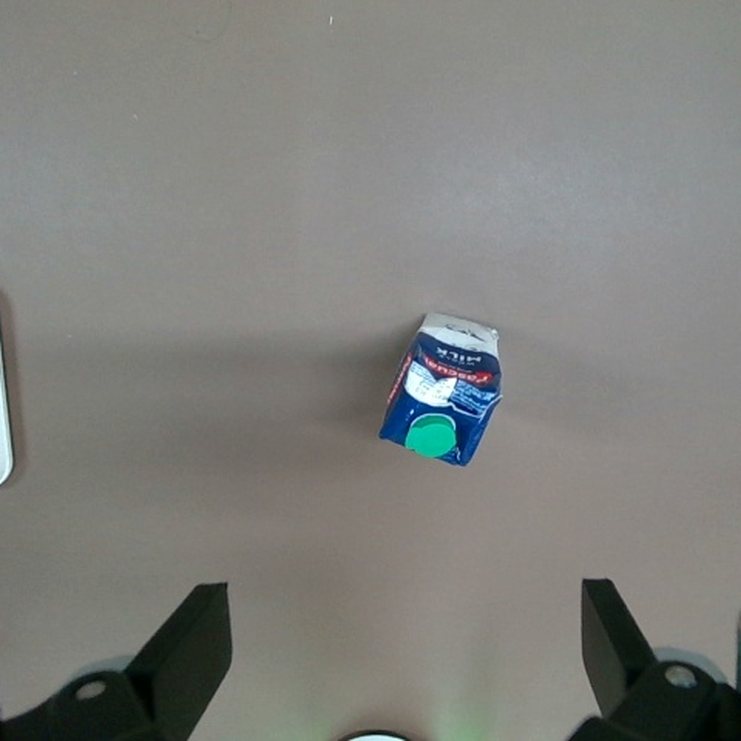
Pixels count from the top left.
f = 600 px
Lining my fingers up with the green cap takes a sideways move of 0.5 cm right.
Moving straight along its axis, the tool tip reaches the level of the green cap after 24.8 cm.
